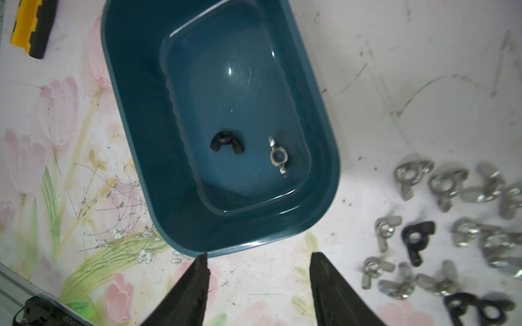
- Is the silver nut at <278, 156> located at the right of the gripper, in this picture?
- Yes
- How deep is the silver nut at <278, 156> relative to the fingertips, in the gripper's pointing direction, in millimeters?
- About 116 mm along the axis.
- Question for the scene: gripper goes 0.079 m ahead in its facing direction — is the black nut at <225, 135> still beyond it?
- Yes
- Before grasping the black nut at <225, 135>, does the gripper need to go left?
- Yes
